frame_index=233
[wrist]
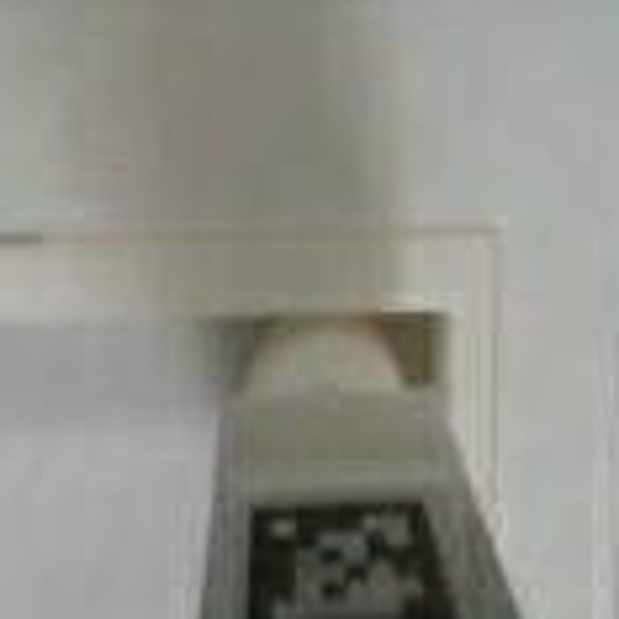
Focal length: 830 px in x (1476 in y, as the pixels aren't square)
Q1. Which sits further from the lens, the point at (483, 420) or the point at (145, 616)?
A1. The point at (145, 616).

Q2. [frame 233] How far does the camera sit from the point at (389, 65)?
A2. 4.9 in.

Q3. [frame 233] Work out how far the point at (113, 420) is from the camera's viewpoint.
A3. 6.1 in.

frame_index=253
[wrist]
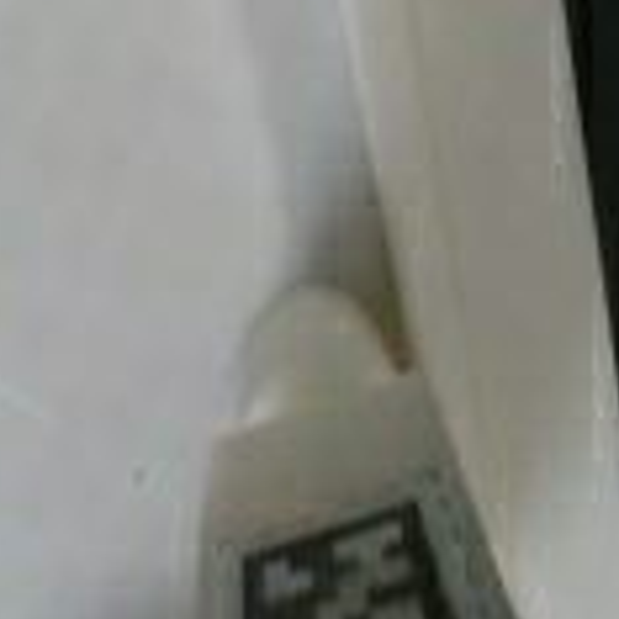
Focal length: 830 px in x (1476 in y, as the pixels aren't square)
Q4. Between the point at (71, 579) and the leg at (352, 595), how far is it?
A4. 3.1 in.

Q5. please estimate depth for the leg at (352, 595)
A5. 3.3 in.

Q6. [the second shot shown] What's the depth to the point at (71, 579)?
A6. 5.8 in.

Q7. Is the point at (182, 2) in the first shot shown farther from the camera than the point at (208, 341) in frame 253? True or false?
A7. False.

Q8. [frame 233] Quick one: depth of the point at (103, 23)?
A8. 4.8 in.

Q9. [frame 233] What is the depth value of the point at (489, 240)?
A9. 4.9 in.

